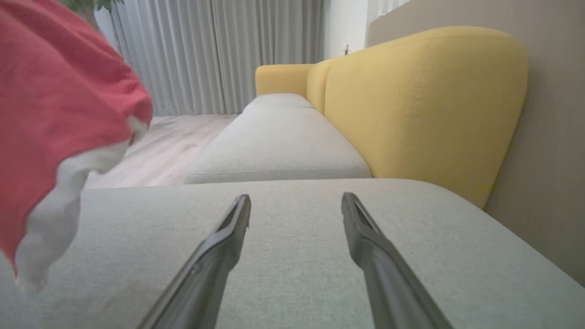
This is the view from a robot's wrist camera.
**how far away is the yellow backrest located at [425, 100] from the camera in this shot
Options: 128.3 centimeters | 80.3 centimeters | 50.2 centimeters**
50.2 centimeters

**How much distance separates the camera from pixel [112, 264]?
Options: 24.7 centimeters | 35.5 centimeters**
24.7 centimeters

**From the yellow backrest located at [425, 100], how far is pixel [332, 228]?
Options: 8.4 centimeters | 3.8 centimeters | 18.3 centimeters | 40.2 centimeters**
40.2 centimeters

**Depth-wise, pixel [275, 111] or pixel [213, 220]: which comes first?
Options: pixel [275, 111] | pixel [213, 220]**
pixel [213, 220]

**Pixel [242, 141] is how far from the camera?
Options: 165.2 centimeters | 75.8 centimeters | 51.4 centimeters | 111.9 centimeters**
75.8 centimeters

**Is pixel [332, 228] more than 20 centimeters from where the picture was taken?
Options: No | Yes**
Yes

